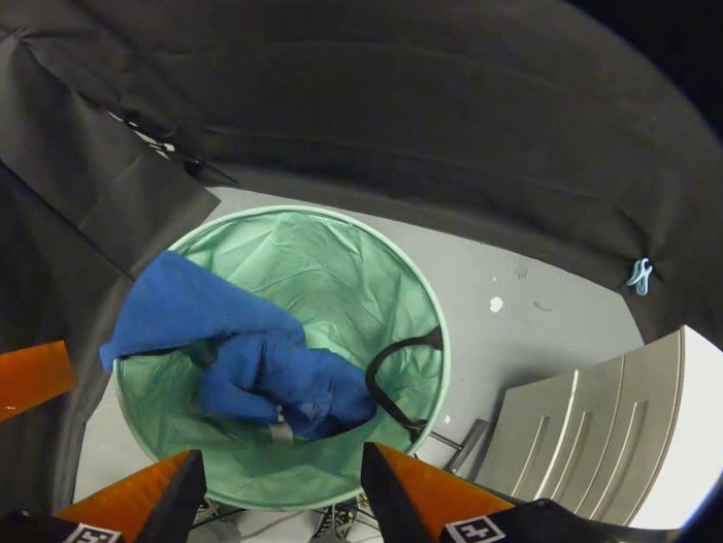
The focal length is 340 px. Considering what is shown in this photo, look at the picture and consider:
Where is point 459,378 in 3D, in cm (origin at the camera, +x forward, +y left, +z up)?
(80.1, -27.0, -29.9)

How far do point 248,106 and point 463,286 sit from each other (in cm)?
76.7

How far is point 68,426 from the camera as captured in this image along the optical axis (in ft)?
1.60

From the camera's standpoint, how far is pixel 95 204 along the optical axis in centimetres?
62.4

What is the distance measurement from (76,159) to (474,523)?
0.96m

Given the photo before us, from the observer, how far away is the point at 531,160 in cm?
69.5

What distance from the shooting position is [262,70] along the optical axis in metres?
0.57

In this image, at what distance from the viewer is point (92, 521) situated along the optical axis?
0.150 feet

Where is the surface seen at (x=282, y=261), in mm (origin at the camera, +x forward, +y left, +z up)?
(503, 122, 18)

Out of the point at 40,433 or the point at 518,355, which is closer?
the point at 40,433

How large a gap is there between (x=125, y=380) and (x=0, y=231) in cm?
60.9

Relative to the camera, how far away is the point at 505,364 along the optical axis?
2.692ft

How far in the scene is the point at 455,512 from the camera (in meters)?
0.08

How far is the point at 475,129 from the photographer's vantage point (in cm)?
66.1

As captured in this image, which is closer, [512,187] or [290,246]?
[290,246]

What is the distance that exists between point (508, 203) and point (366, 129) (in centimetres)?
44.0

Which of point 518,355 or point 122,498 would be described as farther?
point 518,355

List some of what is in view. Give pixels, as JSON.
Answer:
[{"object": "pale ribbed panel", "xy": [601, 444]}, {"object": "hamper", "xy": [332, 247]}]
